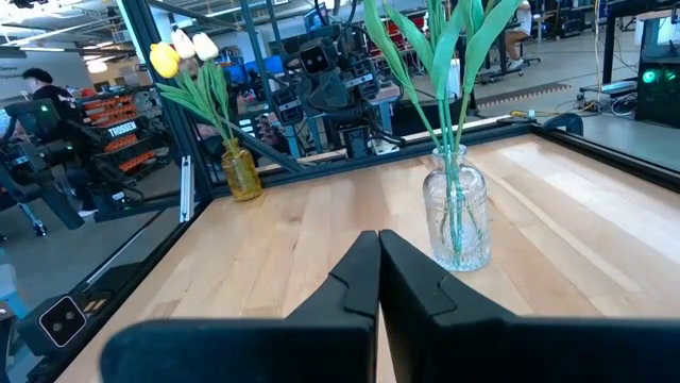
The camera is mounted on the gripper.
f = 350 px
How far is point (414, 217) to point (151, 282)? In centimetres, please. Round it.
39 centimetres
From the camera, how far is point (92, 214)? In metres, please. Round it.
0.84 metres
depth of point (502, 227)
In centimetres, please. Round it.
43 centimetres
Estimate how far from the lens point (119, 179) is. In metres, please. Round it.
0.81 metres
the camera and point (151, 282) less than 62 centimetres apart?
yes
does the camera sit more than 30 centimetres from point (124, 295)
yes
